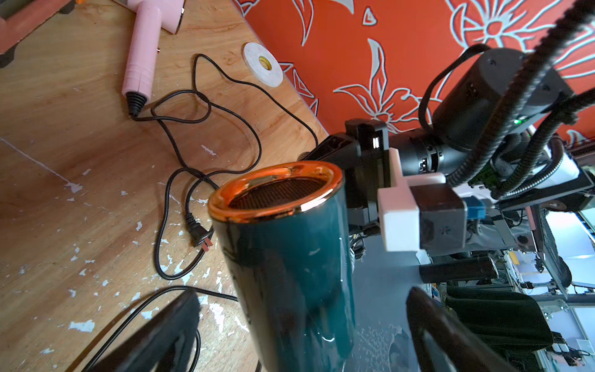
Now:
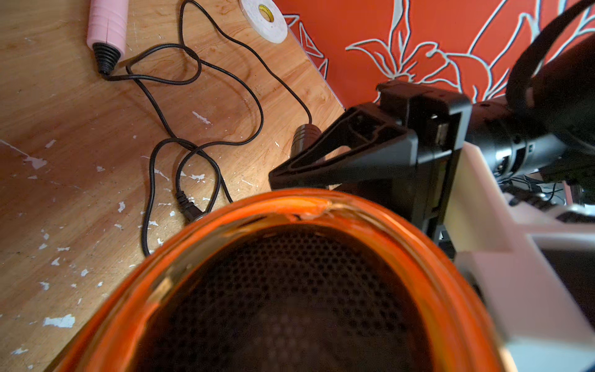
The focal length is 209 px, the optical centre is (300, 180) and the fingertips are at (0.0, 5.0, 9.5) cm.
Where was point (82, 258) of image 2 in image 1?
[104, 270]
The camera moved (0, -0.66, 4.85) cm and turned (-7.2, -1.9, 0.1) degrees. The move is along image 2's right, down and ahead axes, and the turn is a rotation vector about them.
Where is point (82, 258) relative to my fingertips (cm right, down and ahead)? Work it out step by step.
Match in image 1: (104, 270)
Lens distortion: small
With the camera's turn undone = (104, 270) rotated by (7.2, 1.9, -0.1) degrees = (125, 239)
Disparity in x = 125 - 82 = 43 px
Pixels from centre = 125 - 300 = -175 px
Depth = (focal length * move right - pixels from centre * move ahead) / disparity = (209 * 0 - (-175) * 4.85) / 43 = (0 - (-848.75)) / 43 = 848.75 / 43 = 19.7 cm
Right of the camera ≈ -20.7 cm
Down from the camera ≈ 7.0 cm
Offset = (right, down, depth) - fingertips = (-20.7, 7.0, 19.7) - (0.0, 5.0, 9.5) = (-20.7, 2.0, 10.2) cm
If I closed now, would that point be between the fingertips? no
